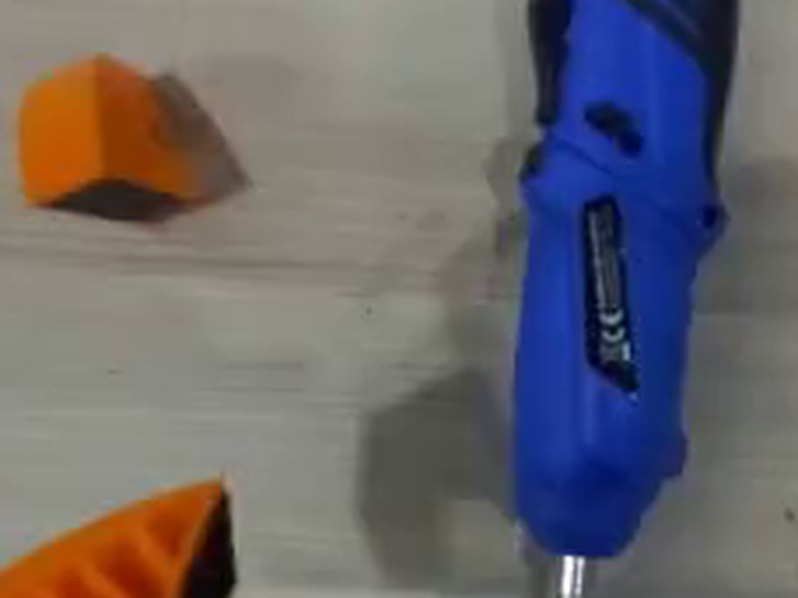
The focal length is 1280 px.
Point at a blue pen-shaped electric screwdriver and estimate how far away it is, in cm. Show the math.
Location: (631, 26)
Endpoints: (528, 222), (723, 230)
Size in the image = √((723 − 528)² + (230 − 222)²) = 195 px
True size ≈ 5.3 cm
Depth = focal length × true size ÷ size in the image = 1280 × 5.3 ÷ 195 = 34.8 cm
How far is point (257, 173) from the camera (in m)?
0.372
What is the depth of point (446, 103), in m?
0.368
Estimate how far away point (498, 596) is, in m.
0.385
